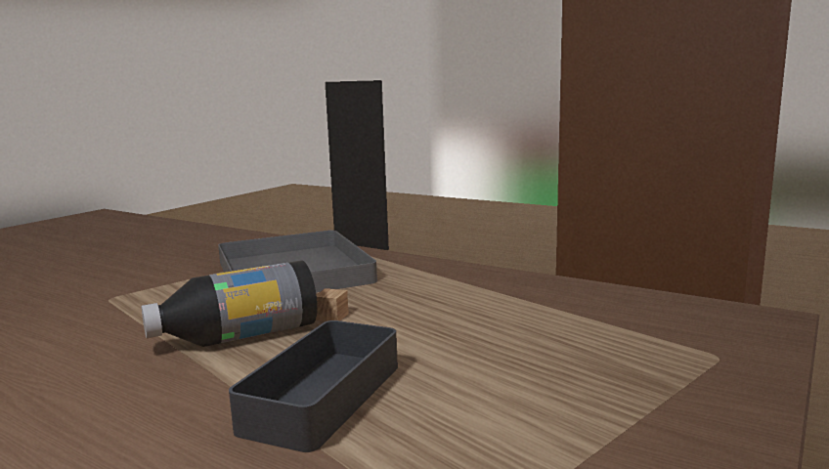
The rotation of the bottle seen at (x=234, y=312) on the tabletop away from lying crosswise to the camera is 28 deg.
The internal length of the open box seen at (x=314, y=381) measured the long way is 14 cm.
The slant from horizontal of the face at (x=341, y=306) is 90 deg.
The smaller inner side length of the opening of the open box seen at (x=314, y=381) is 6 cm.
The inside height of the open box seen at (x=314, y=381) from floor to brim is 3 cm.
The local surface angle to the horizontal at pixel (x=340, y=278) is 90 deg.
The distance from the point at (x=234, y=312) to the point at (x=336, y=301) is 11 cm.
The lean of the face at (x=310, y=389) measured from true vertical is 90 deg.
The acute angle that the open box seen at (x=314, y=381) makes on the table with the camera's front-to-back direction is 23 deg.
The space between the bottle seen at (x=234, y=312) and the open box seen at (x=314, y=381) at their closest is 6 cm.
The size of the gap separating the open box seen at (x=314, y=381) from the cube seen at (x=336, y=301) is 8 cm.
